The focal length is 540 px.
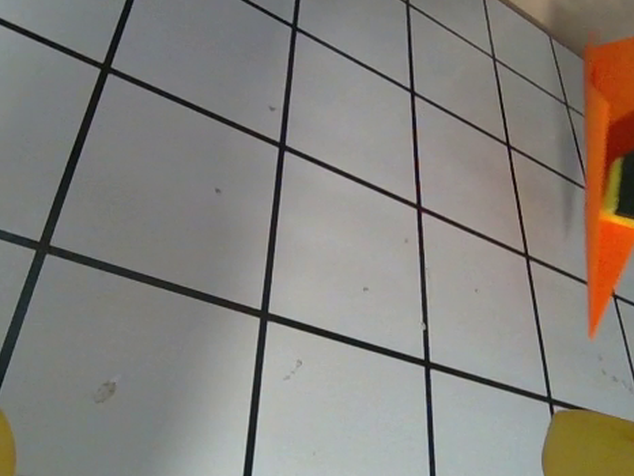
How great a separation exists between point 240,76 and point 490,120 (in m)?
0.23

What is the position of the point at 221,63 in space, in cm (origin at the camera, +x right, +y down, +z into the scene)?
(-5.4, -9.8, 29.7)

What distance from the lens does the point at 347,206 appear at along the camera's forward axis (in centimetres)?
30.8

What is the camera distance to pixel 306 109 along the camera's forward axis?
12.66 inches

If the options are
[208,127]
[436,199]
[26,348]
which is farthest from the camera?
[436,199]

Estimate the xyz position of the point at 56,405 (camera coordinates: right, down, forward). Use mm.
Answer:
(-92, 59, 182)

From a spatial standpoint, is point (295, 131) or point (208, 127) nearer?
point (208, 127)

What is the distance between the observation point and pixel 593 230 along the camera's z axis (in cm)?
33.5

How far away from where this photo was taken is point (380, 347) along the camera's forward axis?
10.96 inches

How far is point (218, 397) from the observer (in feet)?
0.71

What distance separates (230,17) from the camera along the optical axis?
0.32m

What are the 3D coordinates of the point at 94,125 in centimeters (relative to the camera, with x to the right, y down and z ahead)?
(-10.1, -5.1, 23.6)

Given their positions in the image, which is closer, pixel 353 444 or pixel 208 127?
pixel 353 444

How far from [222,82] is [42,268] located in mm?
145

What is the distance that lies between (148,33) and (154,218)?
109 millimetres

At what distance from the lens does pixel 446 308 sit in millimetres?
319

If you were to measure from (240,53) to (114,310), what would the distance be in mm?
173

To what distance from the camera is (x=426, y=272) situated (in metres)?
0.32

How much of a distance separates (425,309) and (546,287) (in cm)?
12.5

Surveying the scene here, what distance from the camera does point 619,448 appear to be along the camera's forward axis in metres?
0.08

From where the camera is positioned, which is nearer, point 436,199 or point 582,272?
point 436,199

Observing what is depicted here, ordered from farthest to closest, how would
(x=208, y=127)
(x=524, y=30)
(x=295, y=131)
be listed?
1. (x=524, y=30)
2. (x=295, y=131)
3. (x=208, y=127)

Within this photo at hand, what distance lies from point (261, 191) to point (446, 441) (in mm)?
158
